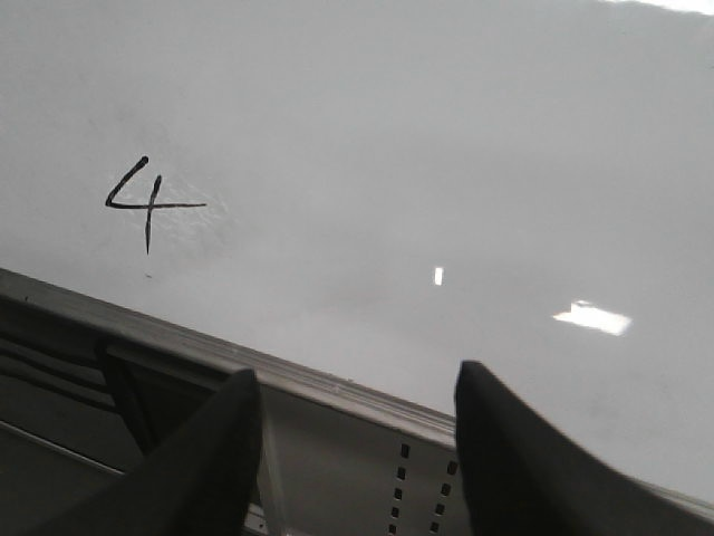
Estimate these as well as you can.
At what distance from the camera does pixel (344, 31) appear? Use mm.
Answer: 337 millimeters
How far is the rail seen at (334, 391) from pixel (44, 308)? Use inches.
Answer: 8.6 inches
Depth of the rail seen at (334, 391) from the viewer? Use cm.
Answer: 34.4 centimeters
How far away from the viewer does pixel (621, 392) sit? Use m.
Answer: 0.304 meters
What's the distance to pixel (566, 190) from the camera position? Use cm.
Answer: 30.7 centimeters
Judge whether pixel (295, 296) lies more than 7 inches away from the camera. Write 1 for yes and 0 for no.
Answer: 1
